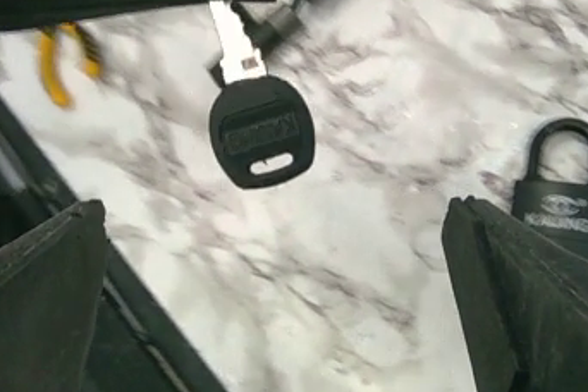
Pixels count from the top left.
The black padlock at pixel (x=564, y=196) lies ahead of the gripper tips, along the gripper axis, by 4.7 inches.
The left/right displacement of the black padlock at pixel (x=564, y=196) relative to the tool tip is 5.6 inches right.
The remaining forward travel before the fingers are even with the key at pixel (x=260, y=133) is 1.1 inches.
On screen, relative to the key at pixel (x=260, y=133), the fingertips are lower.
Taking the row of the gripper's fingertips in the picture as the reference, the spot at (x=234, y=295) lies below it.
